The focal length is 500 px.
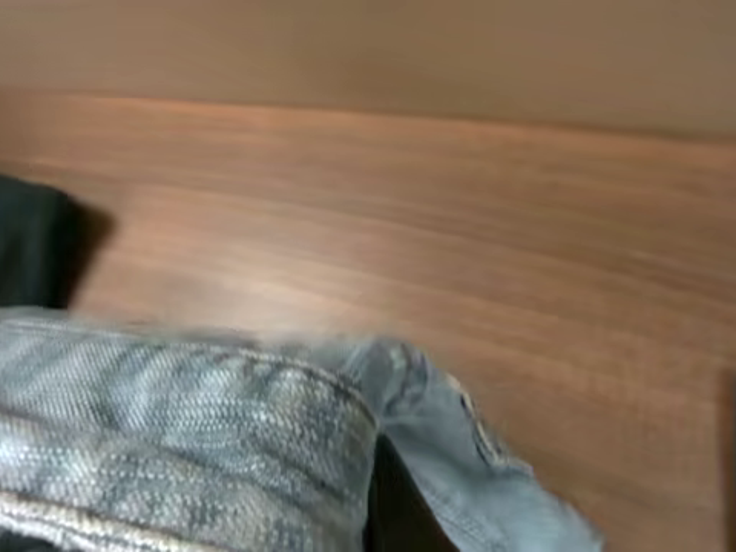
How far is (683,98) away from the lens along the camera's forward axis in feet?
0.97

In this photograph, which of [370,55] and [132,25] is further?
[132,25]

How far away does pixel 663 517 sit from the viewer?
0.27m

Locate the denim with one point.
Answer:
[101, 414]

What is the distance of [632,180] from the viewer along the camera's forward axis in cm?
32.8

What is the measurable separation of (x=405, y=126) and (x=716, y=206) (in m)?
0.22

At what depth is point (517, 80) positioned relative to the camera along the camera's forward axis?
323 mm

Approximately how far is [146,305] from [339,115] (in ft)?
0.79

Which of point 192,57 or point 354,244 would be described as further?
point 192,57

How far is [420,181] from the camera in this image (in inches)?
15.03

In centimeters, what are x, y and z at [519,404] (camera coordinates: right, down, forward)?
(9.3, 7.9, 30.8)

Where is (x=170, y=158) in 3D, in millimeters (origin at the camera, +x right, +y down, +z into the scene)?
(-196, -116, 488)

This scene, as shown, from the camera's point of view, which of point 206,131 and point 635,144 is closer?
point 635,144

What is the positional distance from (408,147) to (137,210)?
0.901 feet

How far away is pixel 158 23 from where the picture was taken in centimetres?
38.8

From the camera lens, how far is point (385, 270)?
368 mm

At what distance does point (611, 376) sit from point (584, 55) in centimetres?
18.7

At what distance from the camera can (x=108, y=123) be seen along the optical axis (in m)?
0.54
